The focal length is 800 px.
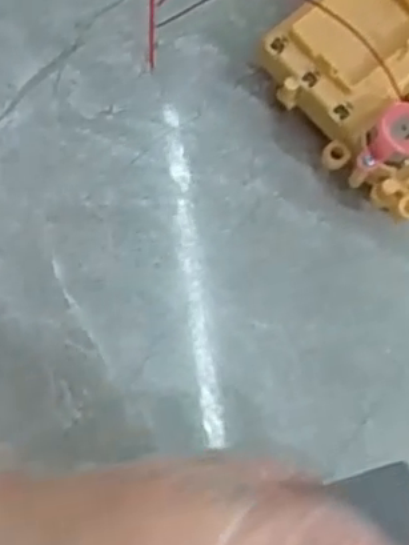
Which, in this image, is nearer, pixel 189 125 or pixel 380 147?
pixel 380 147

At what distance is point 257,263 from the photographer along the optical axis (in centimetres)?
30.0

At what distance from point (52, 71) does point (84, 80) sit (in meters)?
0.013

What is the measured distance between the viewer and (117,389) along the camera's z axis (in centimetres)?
28.6

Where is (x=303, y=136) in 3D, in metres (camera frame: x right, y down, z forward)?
(0.037, -0.052, 0.311)

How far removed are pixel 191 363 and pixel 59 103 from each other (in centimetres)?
11.1

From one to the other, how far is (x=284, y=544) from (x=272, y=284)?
0.427 feet

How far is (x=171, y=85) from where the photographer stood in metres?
0.312

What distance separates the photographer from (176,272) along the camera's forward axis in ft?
0.970

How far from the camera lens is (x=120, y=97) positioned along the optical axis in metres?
0.308

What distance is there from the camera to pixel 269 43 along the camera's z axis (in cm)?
29.2

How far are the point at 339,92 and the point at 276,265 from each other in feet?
0.215

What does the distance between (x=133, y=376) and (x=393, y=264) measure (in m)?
0.104

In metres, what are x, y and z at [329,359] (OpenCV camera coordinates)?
(0.044, 0.031, 0.296)

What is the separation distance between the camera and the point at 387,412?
29.3cm

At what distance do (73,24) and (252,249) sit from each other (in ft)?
0.375

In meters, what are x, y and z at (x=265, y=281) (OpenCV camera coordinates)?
(0.022, 0.003, 0.299)

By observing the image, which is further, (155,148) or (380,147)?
(155,148)

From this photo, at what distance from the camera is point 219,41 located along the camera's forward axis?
0.317 m

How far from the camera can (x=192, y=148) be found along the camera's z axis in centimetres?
30.7
